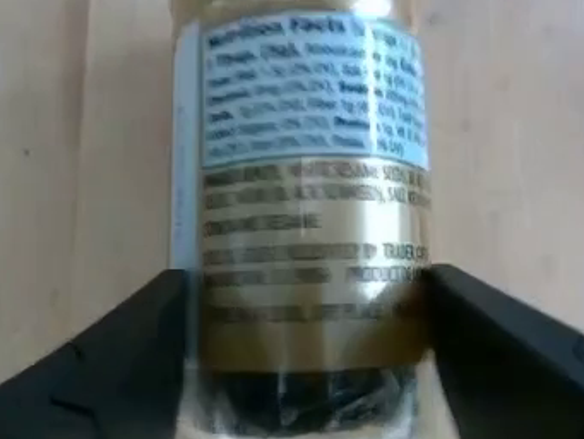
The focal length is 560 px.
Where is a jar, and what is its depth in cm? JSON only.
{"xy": [298, 156], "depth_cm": 9.2}
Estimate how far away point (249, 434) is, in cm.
8.6
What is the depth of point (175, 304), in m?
0.09
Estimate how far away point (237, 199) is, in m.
0.09
